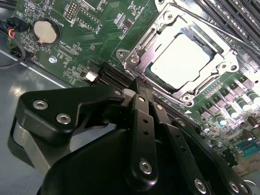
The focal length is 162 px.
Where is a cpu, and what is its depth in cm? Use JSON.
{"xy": [180, 59], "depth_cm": 14.5}
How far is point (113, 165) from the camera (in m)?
0.07
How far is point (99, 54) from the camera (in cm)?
15.6
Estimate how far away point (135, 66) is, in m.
0.15
